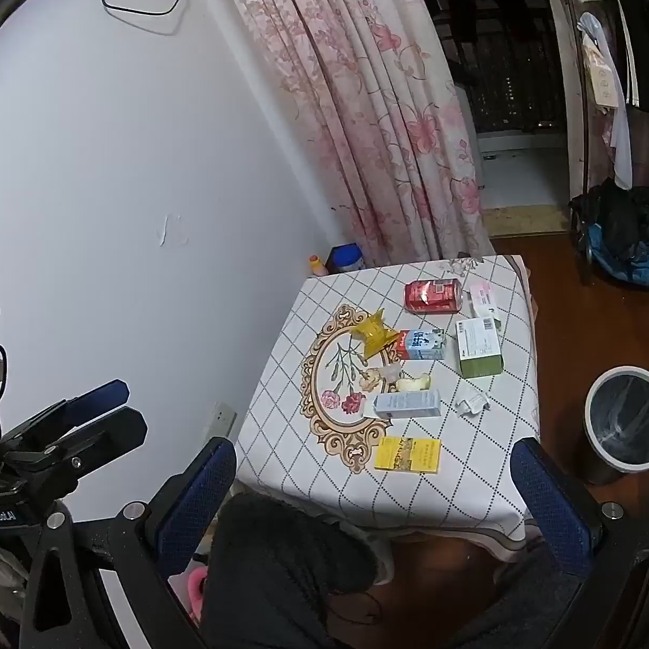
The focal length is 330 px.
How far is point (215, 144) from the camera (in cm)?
87.6
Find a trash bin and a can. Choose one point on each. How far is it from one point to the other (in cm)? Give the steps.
Trash bin: pixel (630, 410), depth ≈ 64.3 cm
Can: pixel (424, 295), depth ≈ 63.4 cm
Difference across the image ≈ 62.6 cm
Depth difference = 64.3 - 63.4 = 0.9 cm
Straight-line distance = √(difference across the image² + depth difference²) = √(62.6² + 0.9²) = 62.6 cm
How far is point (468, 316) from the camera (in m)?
0.634
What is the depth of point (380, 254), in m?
1.391
